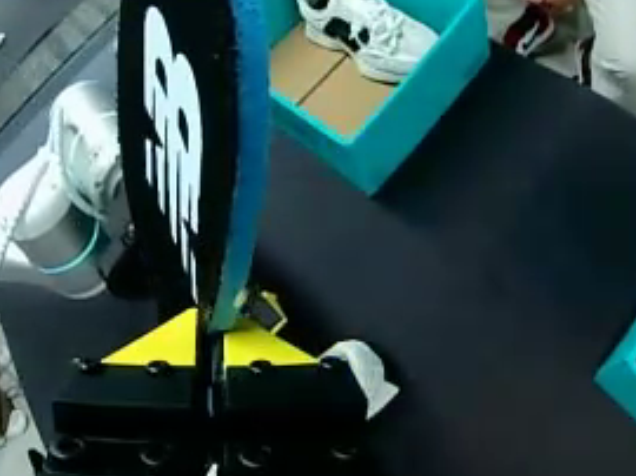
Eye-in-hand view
How far is the spot at (305, 262) from me, looking through this camera? I need it in millimeters.
Depth: 698 mm.
Can you measure the spot at (573, 434) to the spot at (394, 326)? I need it in millimeters.
About 275 mm.
How far is the spot at (573, 434) from me, looking through this camera? I need it in millimeters.
Its depth is about 497 mm.
Work out how far the spot at (361, 97) is from the camera's viewpoint. I need it in millimeters.
It's about 765 mm away.
Next, the distance between the spot at (361, 97) and the spot at (305, 262). I need it in millimeters.
Roughly 278 mm.
